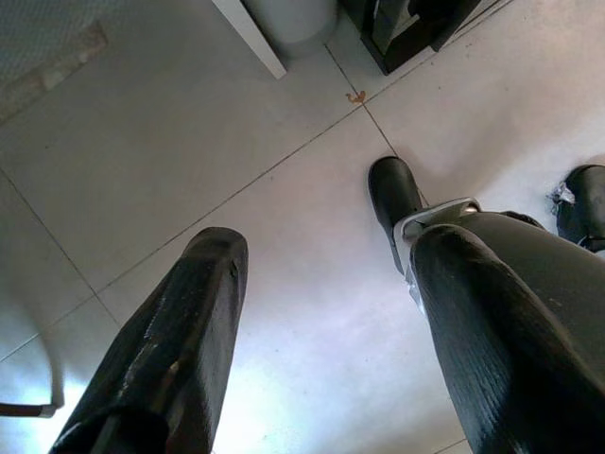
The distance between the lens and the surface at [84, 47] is 60.7 cm.
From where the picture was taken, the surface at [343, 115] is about 58.2 cm away.
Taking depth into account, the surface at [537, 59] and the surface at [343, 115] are 28.0 cm apart.
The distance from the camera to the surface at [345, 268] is 62.3 cm.
